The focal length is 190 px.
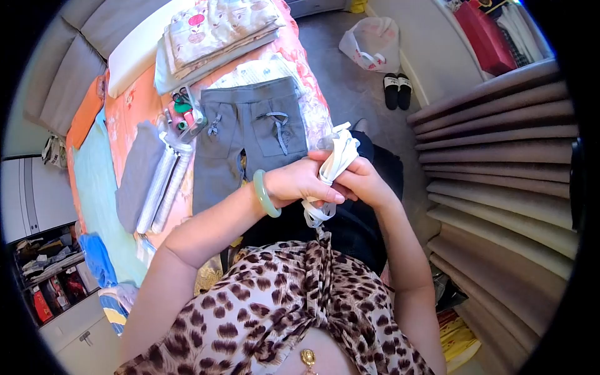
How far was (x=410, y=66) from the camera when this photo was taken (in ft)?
2.833

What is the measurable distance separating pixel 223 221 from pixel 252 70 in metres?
0.413

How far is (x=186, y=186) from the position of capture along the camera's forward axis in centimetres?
53.5

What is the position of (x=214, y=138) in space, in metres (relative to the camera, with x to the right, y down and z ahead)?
(-0.205, -0.127, 0.466)

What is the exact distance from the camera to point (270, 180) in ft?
0.857

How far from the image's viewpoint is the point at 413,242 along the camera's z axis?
0.901 feet

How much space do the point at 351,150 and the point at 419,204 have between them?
1028 millimetres

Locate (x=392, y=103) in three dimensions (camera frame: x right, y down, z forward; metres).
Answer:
(0.600, -0.495, 0.952)

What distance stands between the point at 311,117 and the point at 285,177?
0.975 feet

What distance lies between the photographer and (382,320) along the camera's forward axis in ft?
0.630

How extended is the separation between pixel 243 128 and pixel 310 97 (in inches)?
8.04

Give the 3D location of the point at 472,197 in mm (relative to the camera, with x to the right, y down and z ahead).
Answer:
(844, 52, 598)

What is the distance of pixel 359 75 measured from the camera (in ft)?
3.113

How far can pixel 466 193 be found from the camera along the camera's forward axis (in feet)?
2.063

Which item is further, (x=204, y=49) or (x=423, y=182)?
(x=423, y=182)

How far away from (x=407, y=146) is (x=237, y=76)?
98.9 cm

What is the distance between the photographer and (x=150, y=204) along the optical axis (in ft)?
1.524

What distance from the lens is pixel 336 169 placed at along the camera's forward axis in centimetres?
26.7

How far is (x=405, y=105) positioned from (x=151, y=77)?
1.319 m
